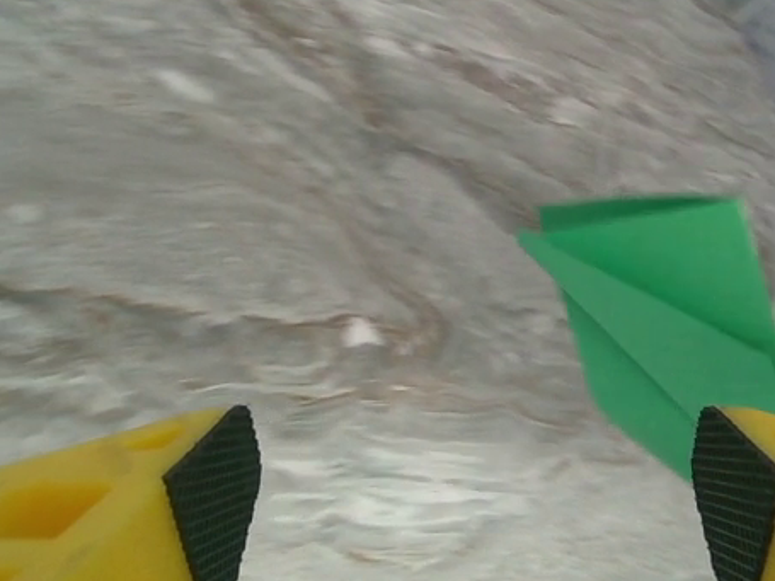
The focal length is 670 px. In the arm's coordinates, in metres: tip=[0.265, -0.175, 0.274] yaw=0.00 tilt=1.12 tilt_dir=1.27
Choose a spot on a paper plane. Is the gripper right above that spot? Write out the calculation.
Paper plane: pixel (671, 312)
Spot straight below the gripper: (151, 569)
Gap right in the picture ~ 0.130 m
Gap up in the picture ~ 0.078 m
Picture right, in the arm's axes = (cos(yaw), sin(yaw)) = (cos(0.00), sin(0.00)) = (1.000, 0.000)
Picture up, in the arm's axes = (-sin(yaw), cos(yaw)) = (0.000, 1.000)
Move = gap right * picture right + gap up * picture up = 0.130 * (1.000, 0.000) + 0.078 * (0.000, 1.000) = (0.130, 0.078) m
Target = tip + move = (0.265, -0.175) + (0.130, 0.078) = (0.395, -0.097) m
Length of the move = sqrt(0.130**2 + 0.078**2) = 0.152 m
Lined up (within 0.02 m)? 0.152 >= 0.02, so no
